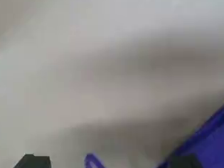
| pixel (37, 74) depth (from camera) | 0.240m. |
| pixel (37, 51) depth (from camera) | 0.235m. |
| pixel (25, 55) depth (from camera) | 0.238m. |
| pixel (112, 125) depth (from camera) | 0.233m. |
